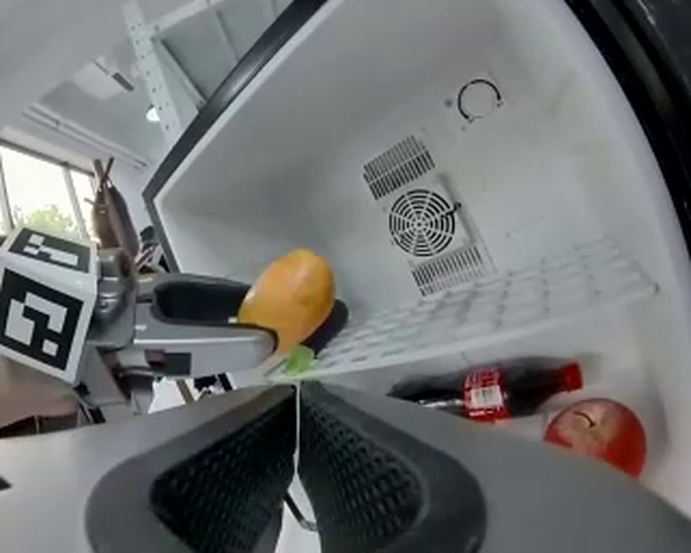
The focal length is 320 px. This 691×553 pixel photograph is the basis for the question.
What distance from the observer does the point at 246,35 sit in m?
0.833

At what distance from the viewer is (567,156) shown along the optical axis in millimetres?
273

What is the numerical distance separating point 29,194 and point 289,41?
18.524 feet

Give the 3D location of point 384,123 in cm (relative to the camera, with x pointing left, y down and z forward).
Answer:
(-5.0, -18.0, 36.2)

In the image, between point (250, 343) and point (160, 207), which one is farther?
point (160, 207)

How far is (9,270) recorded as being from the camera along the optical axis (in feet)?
0.405

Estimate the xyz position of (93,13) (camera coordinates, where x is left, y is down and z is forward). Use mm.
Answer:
(1241, -1289, 1002)

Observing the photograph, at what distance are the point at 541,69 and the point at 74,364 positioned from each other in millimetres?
358

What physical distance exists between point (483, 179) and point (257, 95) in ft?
0.813

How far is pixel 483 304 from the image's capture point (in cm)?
28.1

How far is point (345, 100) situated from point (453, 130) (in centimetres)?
12.9

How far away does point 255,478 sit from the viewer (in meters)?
0.084

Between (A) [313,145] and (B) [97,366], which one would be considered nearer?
(B) [97,366]

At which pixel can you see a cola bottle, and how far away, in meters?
[489,386], 0.354 meters

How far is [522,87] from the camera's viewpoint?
0.904ft

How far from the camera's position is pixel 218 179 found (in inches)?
12.91

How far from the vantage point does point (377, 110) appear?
34.3 cm

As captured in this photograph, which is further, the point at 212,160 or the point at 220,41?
the point at 220,41

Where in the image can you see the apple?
(599, 431)
